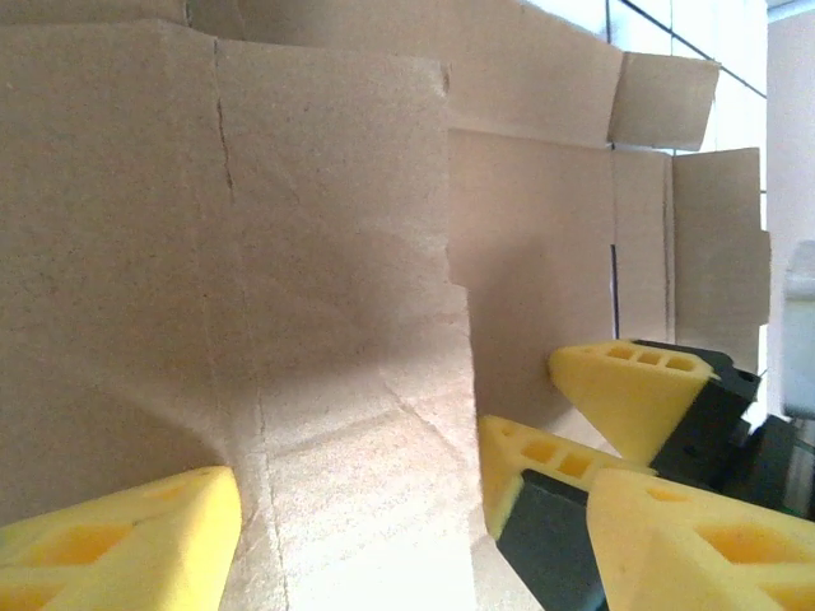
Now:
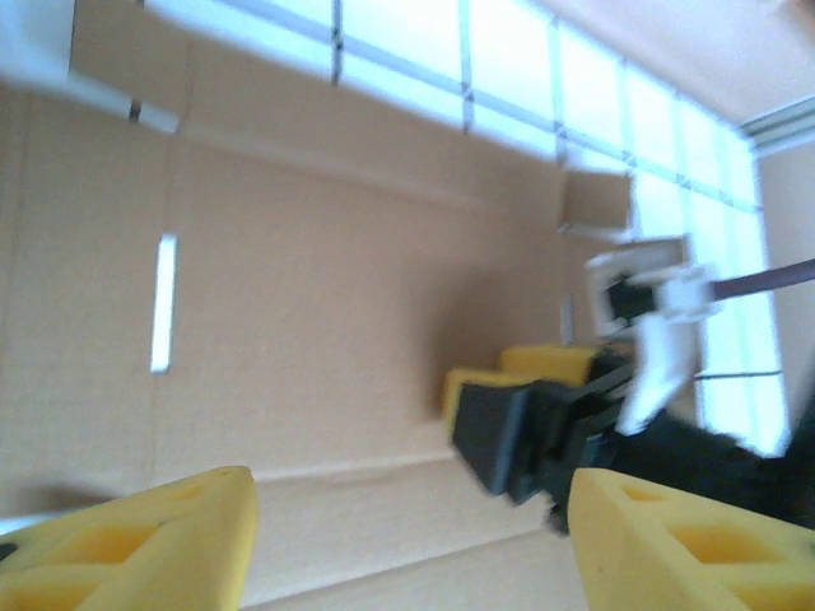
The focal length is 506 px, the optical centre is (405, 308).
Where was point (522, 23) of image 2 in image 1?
out of view
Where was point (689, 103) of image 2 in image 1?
out of view
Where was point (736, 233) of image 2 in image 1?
[748, 126]
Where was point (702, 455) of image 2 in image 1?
moved
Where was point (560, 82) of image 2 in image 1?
out of view
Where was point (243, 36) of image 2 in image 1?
out of view
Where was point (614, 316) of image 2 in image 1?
moved
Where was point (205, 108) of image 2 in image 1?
out of view
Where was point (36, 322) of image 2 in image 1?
out of view
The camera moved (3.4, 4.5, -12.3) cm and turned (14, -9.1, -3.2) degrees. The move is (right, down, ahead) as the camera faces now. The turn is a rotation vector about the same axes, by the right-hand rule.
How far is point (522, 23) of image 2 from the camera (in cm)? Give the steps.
Same point in image 1: out of view, so can't triangulate
Estimated depth ≈ 38.9 cm
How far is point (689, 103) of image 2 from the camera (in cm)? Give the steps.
Same point in image 1: out of view, so can't triangulate
Estimated depth ≈ 54.7 cm
